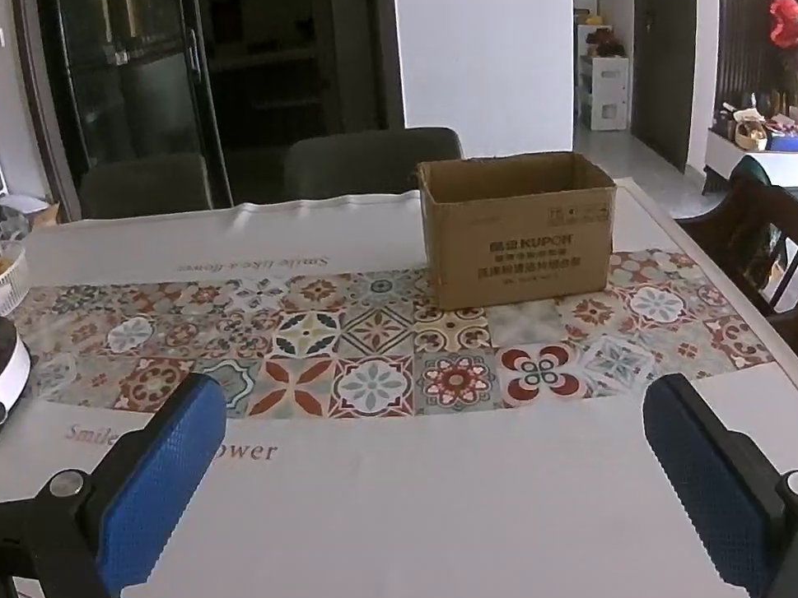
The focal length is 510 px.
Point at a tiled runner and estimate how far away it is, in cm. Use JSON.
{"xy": [359, 340], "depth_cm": 60.0}
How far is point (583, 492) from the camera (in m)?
0.38
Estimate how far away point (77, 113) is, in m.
1.69
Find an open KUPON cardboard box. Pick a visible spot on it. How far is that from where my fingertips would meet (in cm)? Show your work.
Where the fingertips would meet: at (434, 366), depth ≈ 13.1 cm
Open KUPON cardboard box: at (518, 243), depth ≈ 59.9 cm
Forward = object depth − fingertip depth = 59.9 − 13.1 = 46.8 cm
Right of the fingertips ≈ 9.9 cm
Down from the fingertips ≈ -2.5 cm
Distance = √(forward² + right² + down²) = √(46.8² + 9.9² + (-2.5)²) = 47.9 cm
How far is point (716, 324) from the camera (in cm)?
56.3
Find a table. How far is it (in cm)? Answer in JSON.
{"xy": [441, 564], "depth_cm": 33.4}
